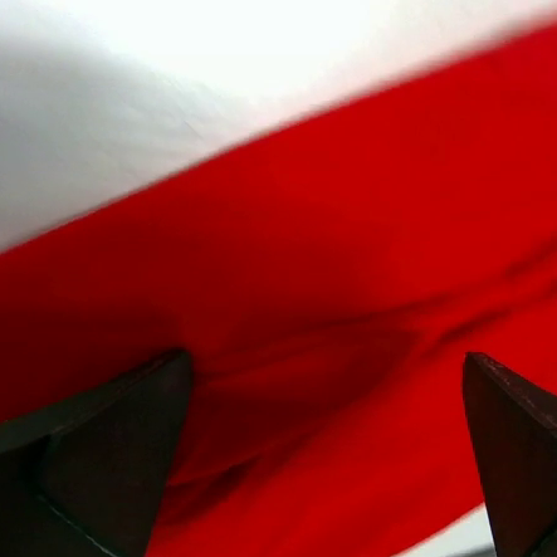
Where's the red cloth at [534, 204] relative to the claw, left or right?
Right
